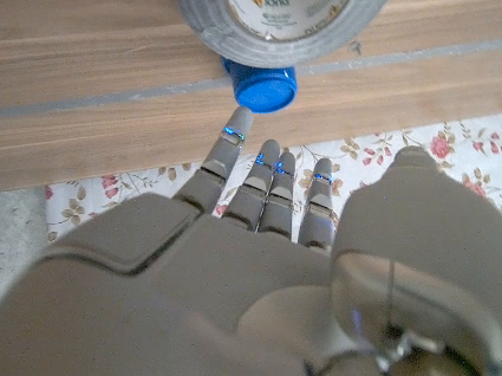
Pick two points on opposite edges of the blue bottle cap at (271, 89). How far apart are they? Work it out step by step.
Actual size ≈ 6.5 cm
Endpoints: (233, 85), (297, 93)
Size in pixels = √((297 − 233)² + (93 − 85)²) = 64 px
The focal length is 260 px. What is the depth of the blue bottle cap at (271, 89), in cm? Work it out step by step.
Distance = focal length × actual size / size in pixels = 260 × 6.5 / 64 = 26.4 cm
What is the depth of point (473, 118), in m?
0.622
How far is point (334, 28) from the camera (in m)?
0.189
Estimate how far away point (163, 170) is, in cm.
56.2
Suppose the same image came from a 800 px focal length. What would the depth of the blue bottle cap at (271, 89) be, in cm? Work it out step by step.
Distance = focal length × actual size / size in pixels = 800 × 6.5 / 64 = 81.2 cm
